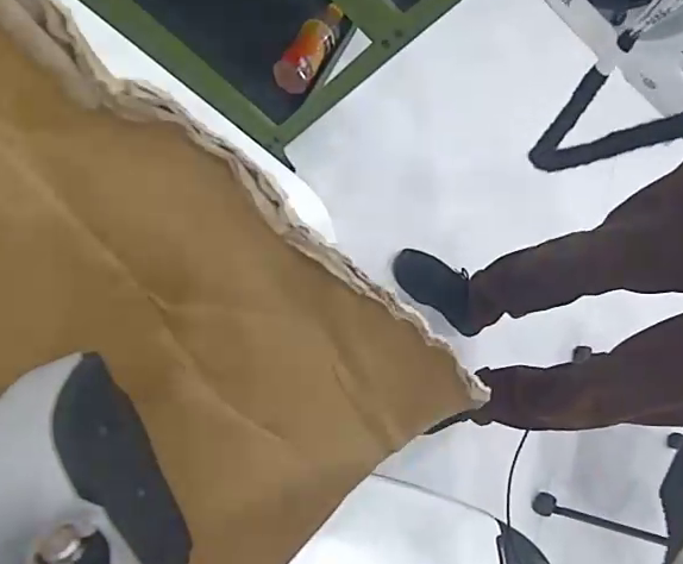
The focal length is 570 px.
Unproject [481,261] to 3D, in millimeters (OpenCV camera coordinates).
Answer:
(344, -53, 1403)

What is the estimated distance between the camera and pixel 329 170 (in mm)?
1253

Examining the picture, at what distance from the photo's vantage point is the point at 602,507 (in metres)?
1.381

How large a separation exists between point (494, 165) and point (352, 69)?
83.6cm

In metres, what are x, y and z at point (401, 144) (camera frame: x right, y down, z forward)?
(0.143, -0.319, 1.386)

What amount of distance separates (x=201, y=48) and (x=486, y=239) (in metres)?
0.776

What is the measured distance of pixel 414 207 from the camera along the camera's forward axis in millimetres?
1350

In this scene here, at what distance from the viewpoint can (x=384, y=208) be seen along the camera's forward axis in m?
1.299

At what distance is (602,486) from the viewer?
140.7 centimetres

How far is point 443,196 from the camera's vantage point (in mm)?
1404

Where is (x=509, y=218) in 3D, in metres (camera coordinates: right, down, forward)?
(0.443, -0.169, 1.502)

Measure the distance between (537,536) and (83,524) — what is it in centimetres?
139.4

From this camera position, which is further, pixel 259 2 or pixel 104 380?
pixel 259 2

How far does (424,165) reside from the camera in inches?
55.20

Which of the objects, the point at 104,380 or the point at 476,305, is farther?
the point at 476,305

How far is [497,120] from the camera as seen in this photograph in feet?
5.244

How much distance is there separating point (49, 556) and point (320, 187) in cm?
117.6

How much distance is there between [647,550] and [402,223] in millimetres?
1150

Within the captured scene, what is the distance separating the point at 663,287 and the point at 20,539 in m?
0.906

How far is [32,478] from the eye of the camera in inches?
3.32
